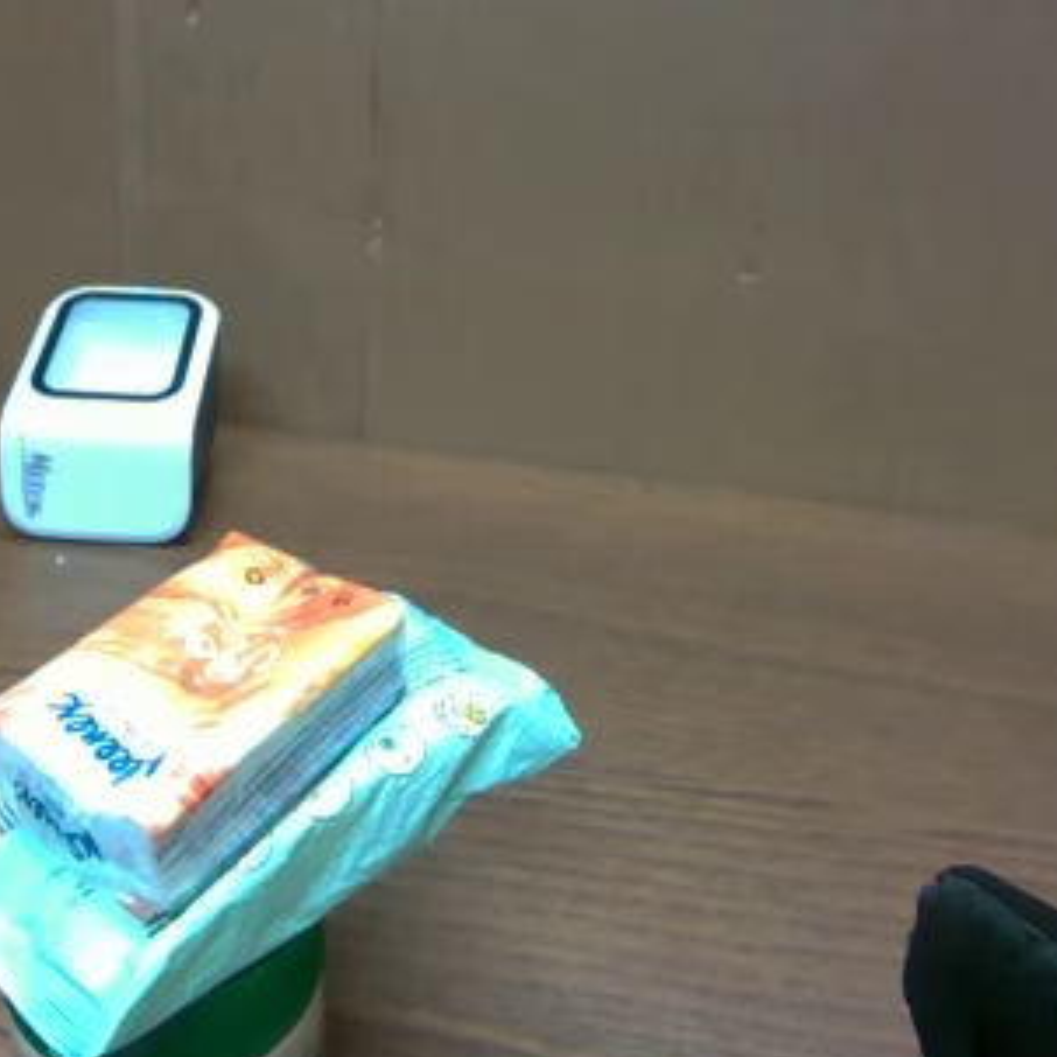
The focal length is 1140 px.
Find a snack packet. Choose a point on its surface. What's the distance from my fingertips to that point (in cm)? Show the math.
Where the fingertips would meet: pixel (368, 919), depth ≈ 9.5 cm
Snack packet: pixel (159, 740), depth ≈ 20.4 cm
Forward = object depth − fingertip depth = 20.4 − 9.5 = 10.9 cm
Right of the fingertips ≈ -3.8 cm
Down from the fingertips ≈ 0.8 cm
Distance = √(forward² + right² + down²) = √(10.9² + (-3.8)² + 0.8²) = 11.6 cm
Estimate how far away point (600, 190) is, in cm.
57.4
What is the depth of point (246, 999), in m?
0.22
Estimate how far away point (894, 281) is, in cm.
55.5
